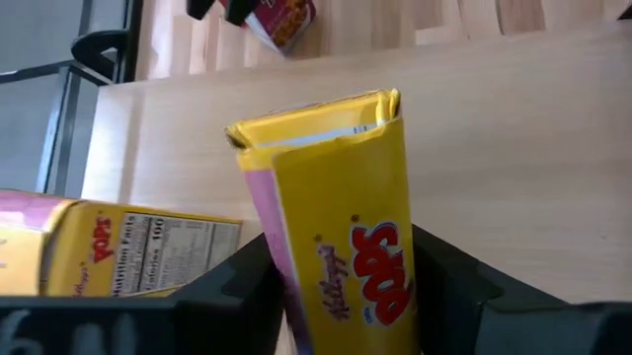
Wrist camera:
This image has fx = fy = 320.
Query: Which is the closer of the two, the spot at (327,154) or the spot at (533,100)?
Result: The spot at (327,154).
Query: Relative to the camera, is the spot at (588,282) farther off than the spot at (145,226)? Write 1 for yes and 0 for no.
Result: 1
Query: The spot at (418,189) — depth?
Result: 8.1 in.
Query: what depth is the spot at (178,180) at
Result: 10.1 in.
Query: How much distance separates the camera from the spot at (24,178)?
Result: 69.8 in.
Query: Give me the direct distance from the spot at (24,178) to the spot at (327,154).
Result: 93.6 in.
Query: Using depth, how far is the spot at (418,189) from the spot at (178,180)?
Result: 7.2 in.
